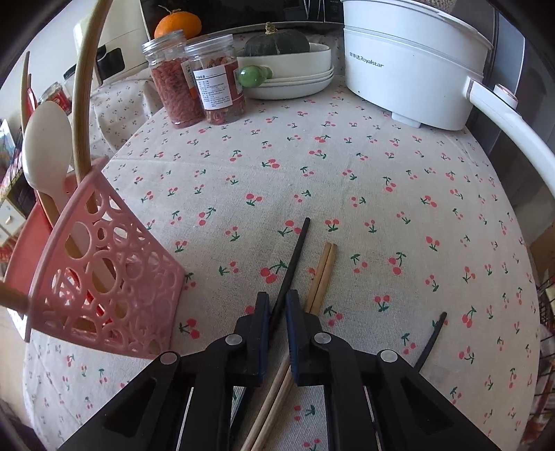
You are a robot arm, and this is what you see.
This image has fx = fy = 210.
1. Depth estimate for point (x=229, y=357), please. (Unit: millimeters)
70 millimeters
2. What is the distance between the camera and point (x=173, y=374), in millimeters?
56 millimeters
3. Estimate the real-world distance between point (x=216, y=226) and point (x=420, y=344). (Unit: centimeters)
16.8 centimeters
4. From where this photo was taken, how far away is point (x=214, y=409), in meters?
0.045 meters
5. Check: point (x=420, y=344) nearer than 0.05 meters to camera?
no
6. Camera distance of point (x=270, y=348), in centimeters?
11.3 centimeters
